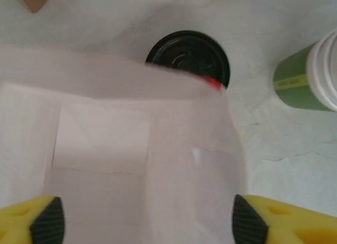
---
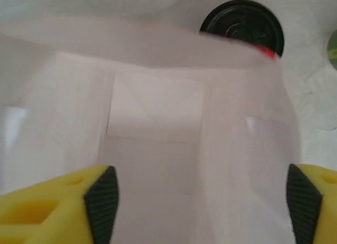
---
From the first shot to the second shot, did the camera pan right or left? left
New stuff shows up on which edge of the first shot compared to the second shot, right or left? right
